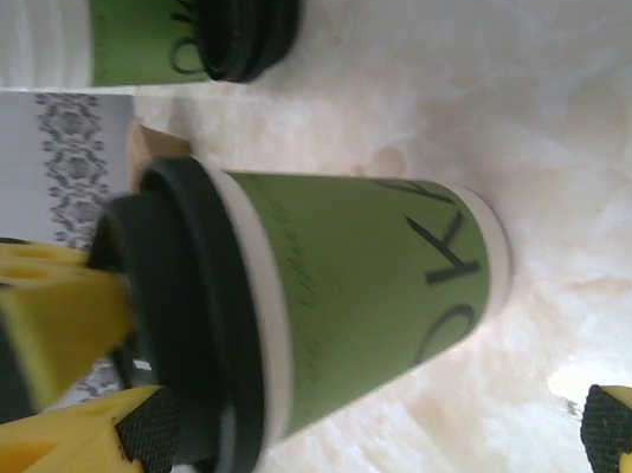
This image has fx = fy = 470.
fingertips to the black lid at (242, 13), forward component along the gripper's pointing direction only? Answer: roughly 194 millimetres
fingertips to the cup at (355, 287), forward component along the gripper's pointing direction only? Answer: roughly 31 millimetres
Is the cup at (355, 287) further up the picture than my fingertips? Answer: yes
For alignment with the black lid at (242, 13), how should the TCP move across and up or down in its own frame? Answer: left 70 millimetres and up 71 millimetres
